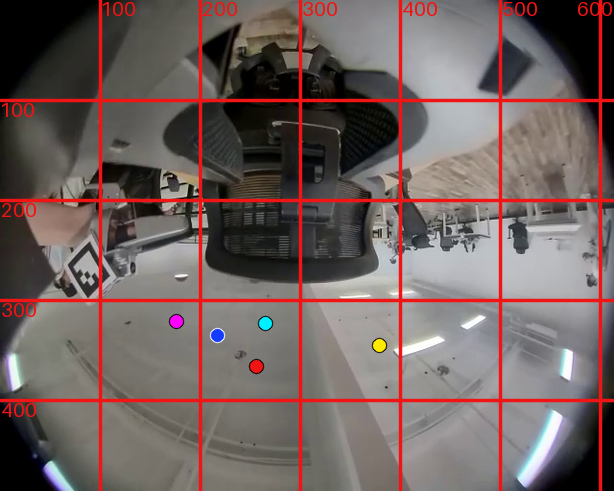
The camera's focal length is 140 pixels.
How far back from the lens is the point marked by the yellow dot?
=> roughly 2.87m
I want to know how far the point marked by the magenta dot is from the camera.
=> roughly 3.08m
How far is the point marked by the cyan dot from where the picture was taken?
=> roughly 3.80m
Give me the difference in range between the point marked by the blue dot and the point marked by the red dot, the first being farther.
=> roughly 0.72m
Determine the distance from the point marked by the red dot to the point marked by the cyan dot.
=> roughly 1.55m
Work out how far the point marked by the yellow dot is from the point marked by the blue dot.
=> roughly 4.01m
